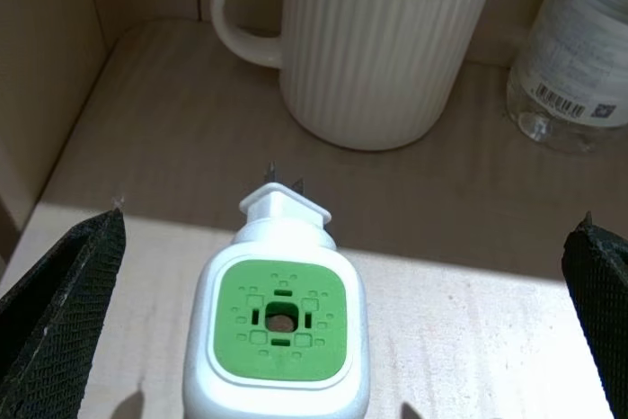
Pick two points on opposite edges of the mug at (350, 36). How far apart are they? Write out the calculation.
Actual size ~ 11.8 cm
Edges: (217, 36), (472, 36)
Size in pixels = 472 - 217 = 255 px
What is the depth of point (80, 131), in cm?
29.9
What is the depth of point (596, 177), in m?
0.310
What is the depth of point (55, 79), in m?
0.274
